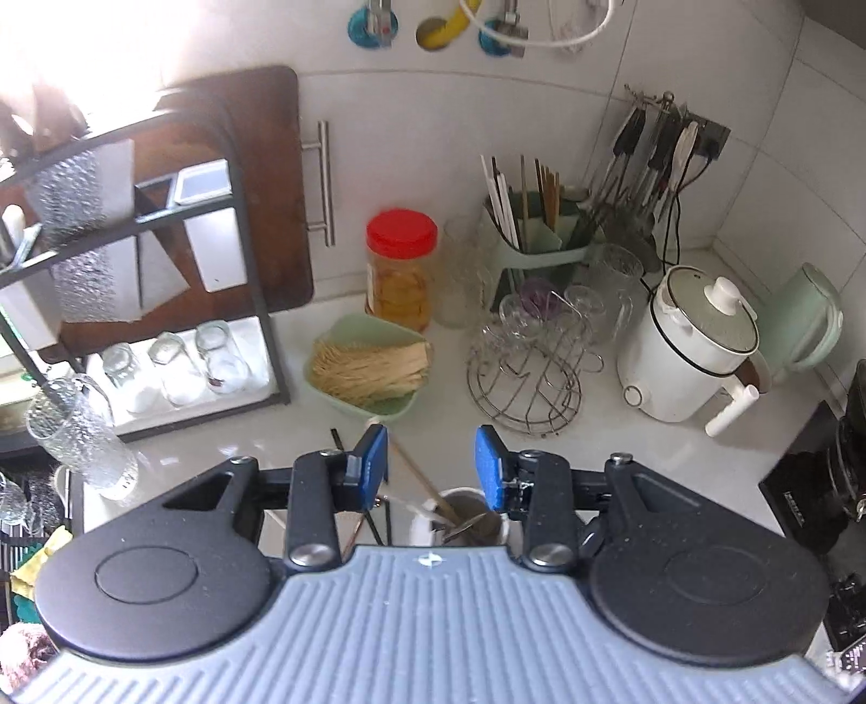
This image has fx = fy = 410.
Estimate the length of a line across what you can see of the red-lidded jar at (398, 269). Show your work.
Physical size ~ 8.4 cm
Edges: (367, 266), (430, 272)
Apparent size = sqrt((430 - 367)**2 + (272 - 266)**2) = 63 px
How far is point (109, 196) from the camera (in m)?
0.233
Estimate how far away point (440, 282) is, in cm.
59.3
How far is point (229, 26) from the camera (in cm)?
28.8
